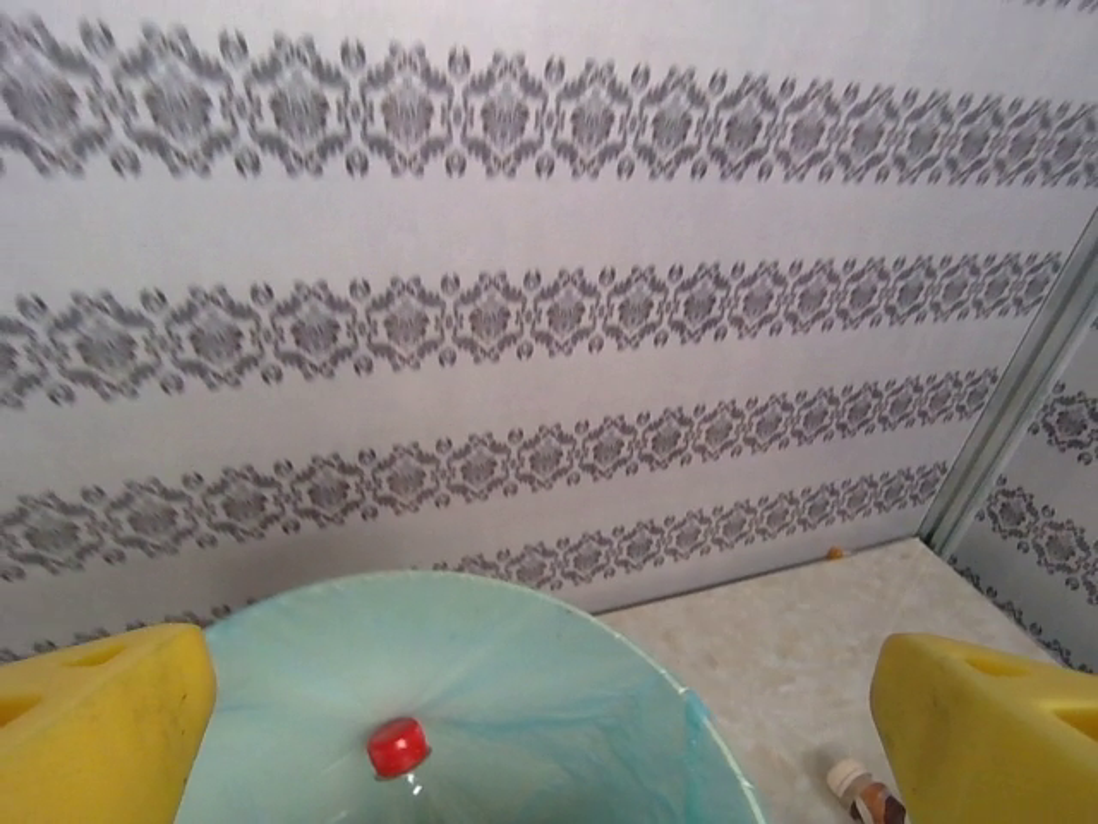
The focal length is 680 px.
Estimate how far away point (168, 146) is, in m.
0.35
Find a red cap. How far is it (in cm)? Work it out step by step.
Location: (397, 747)
Edges: (368, 757), (424, 738)
Size in pixels = √((424 − 368)² + (757 − 738)²) = 59 px
Physical size ≈ 3.0 cm
Distance from the camera = focal length × physical size / size in pixels = 680 × 3.0 / 59 = 34.6 cm
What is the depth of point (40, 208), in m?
0.35
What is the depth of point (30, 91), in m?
0.32
